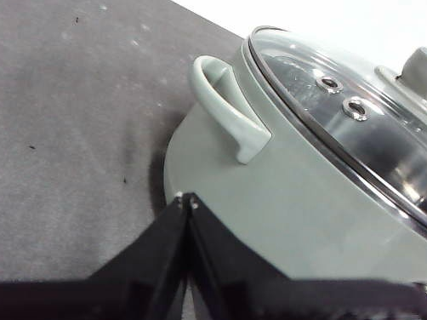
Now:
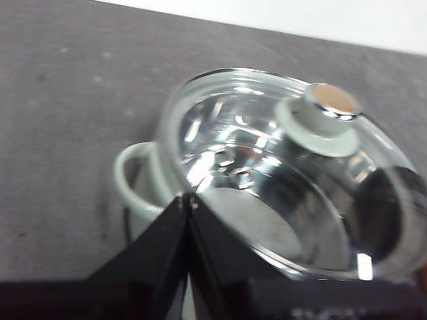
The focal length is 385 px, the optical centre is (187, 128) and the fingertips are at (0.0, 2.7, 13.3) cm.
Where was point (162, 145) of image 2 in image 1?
[239, 73]
